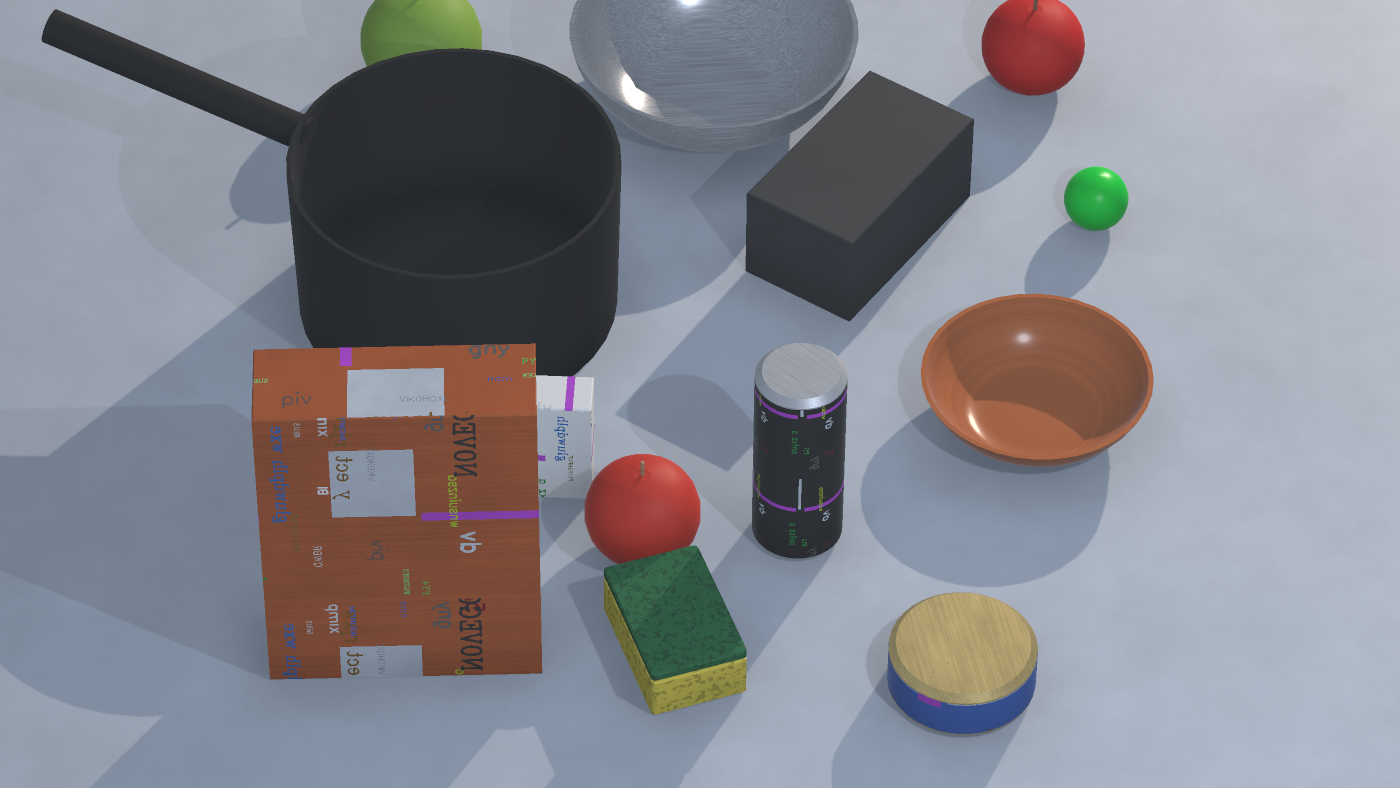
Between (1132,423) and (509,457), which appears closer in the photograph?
(509,457)

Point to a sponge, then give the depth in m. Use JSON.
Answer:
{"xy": [675, 629], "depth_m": 3.252}

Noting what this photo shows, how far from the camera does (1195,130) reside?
3.598 m

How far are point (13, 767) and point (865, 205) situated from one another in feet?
2.059

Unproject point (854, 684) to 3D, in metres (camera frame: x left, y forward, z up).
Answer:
(-0.088, 3.272, -0.166)

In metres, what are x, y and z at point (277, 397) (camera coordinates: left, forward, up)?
(0.231, 3.131, -0.002)

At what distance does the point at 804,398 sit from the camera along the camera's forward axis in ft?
10.644

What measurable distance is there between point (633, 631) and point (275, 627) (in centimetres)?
20.3

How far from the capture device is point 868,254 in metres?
3.457

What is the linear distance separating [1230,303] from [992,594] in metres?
0.286

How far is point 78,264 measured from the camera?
3.508m

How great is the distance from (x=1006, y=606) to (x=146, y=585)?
500 millimetres

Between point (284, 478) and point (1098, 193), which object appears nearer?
point (284, 478)

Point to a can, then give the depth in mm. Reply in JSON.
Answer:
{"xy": [799, 450], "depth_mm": 3268}

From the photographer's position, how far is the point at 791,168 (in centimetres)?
347.4

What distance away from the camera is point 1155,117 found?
360.6cm

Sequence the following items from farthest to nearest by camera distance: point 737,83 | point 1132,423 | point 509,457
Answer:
point 737,83 → point 1132,423 → point 509,457

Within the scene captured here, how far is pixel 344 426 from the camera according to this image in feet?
10.250

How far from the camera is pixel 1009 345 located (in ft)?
11.308
